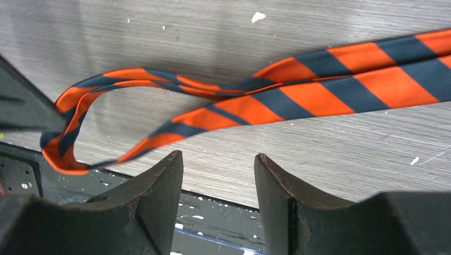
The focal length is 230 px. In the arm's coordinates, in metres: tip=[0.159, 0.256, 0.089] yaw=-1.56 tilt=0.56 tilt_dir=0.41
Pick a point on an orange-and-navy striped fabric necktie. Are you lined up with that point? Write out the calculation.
Orange-and-navy striped fabric necktie: at (389, 74)
Going straight down, the gripper lands at: (237, 122)
Gap right in the image ≈ 0.116 m
Gap up in the image ≈ 0.048 m
Image right, in the arm's axes = (cos(yaw), sin(yaw)) = (cos(-1.56), sin(-1.56)) = (0.011, -1.000)
Image up, in the arm's axes = (-sin(yaw), cos(yaw)) = (1.000, 0.011)
Move = gap right · image right + gap up · image up = 0.116 · (0.011, -1.000) + 0.048 · (1.000, 0.011) = (0.049, -0.115) m
New position = tip + move = (0.159, 0.256) + (0.049, -0.115) = (0.208, 0.141) m
Distance to move = √(0.049² + (-0.115)²) = 0.125 m
Lined up (within 0.02 m)? 0.125 ≥ 0.02, so no
